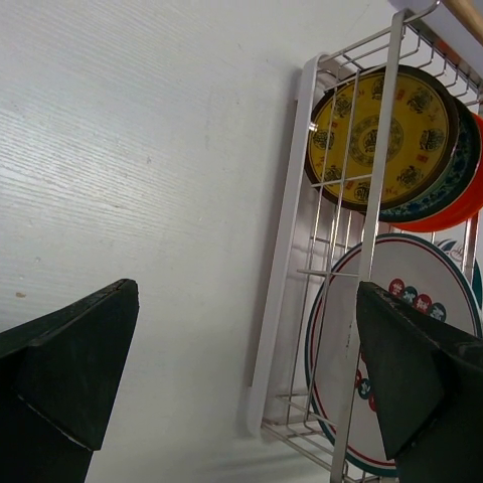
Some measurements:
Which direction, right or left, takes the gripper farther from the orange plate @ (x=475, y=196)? left
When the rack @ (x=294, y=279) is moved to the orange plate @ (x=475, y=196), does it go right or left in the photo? right
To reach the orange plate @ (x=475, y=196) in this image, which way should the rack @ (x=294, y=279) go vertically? up
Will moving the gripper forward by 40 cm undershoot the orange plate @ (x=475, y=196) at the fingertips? no
